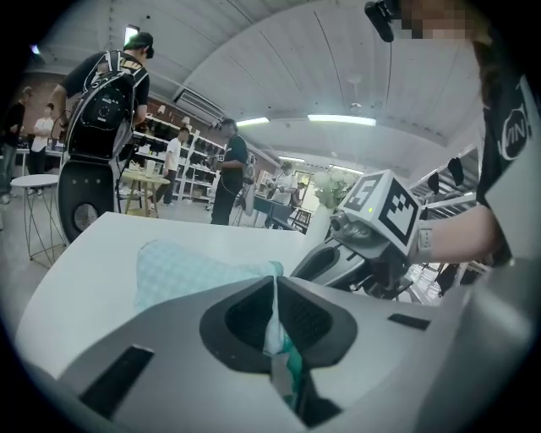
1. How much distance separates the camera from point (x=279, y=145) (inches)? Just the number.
180.2
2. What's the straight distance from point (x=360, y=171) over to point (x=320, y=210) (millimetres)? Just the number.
4482
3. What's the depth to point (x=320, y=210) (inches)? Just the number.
17.7
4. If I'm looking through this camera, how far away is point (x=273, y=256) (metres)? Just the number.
0.345
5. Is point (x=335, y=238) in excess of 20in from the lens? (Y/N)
N
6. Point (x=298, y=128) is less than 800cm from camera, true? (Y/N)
Y
